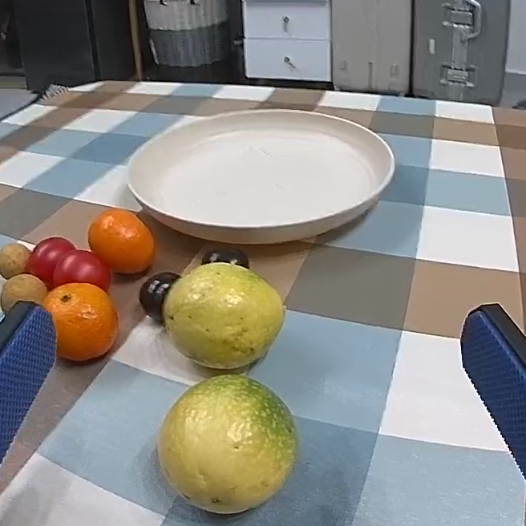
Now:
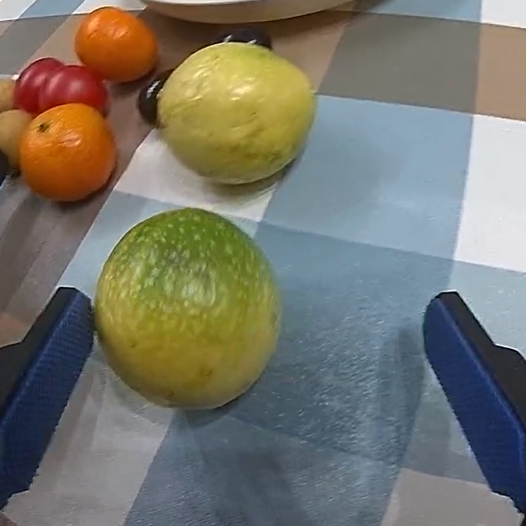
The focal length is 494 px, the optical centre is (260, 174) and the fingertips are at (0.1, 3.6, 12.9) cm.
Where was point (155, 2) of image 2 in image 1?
[154, 211]
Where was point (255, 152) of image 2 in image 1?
[238, 347]
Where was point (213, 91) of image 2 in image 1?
[214, 298]
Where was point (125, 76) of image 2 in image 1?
[127, 269]
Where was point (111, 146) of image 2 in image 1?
[116, 324]
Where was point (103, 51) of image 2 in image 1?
[115, 246]
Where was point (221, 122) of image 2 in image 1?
[218, 322]
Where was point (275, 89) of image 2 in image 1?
[259, 303]
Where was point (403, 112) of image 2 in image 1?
[349, 327]
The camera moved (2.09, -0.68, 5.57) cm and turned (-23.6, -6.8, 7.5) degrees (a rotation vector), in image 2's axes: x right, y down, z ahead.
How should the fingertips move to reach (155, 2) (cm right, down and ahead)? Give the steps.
Match in image 1: (154, 211)
Lens distortion: too large to triangulate
Depth ≈ 23.4 cm
Right of the camera ≈ -5.3 cm
Down from the camera ≈ -8.7 cm
Offset = (right, down, depth) - fingertips = (-5.3, -8.7, 23.4) - (0.1, 3.6, 12.9) = (-5.4, -12.3, 10.5) cm
If I closed now, would that point be between the fingertips? no
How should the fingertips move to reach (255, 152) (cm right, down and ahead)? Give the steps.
Match in image 1: (238, 347)
Lens distortion: small
With the camera's turn undone = (238, 347) rotated by (23.6, 6.8, -7.5) degrees = (306, 135)
Disparity in x = 306 - 255 = 51 px
Pixels from centre = 306 - 260 = 46 px
Depth = (focal length * move right - pixels from centre * move ahead) / disparity = (494 * 2.09 - 46 * 5.57) / 51 = (1032.46 - 256.22) / 51 = 776.24 / 51 = 15.2 cm
Right of the camera = (x - centre x) * depth / focal length = (255 - 260) * 15.2 / 494 = -0.2 cm
Down from the camera = (y - centre y) * depth / focal length = (152 - 174) * 15.2 / 494 = -0.7 cm
Offset = (right, down, depth) - fingertips = (-0.2, -0.7, 15.2) - (0.1, 3.6, 12.9) = (-0.3, -4.3, 2.3) cm
If I closed now, would that point be between the fingertips? no
